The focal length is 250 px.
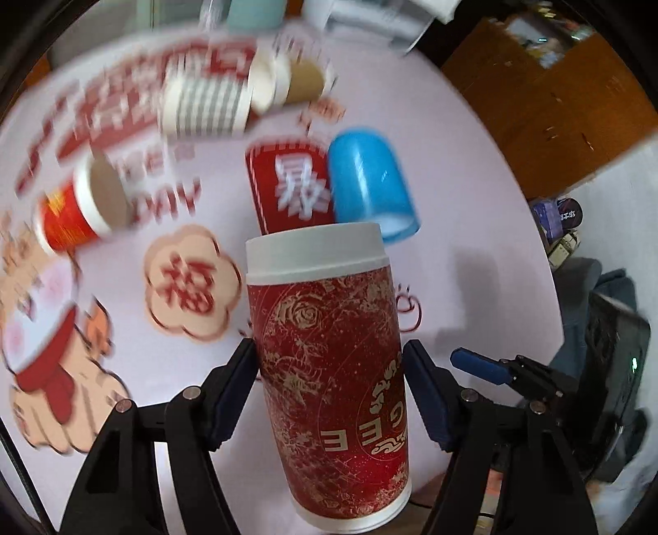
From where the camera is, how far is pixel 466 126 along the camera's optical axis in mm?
391

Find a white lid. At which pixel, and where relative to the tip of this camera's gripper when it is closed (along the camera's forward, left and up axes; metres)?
(316,254), offset (-0.037, 0.004, 0.044)

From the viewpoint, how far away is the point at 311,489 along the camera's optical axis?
0.091 m

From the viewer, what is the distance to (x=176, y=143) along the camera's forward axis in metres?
0.197

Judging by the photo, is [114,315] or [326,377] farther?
[114,315]

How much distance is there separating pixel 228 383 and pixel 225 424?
0.052 feet

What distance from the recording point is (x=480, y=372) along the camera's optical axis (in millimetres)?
169

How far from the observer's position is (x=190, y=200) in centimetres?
18.9

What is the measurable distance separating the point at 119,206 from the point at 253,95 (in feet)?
0.609

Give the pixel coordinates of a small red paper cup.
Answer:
[82,205]

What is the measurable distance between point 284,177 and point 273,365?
0.181m

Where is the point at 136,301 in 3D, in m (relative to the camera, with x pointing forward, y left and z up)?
(0.156, 0.149, -0.017)

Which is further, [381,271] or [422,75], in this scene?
[422,75]

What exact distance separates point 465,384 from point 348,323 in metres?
0.219

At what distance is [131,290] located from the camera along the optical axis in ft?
0.513

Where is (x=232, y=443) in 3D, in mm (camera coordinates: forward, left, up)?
(153, 72, -125)

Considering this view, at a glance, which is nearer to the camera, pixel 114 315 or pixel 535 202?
pixel 114 315

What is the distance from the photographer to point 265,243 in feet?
0.319

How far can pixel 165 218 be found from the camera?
0.179m
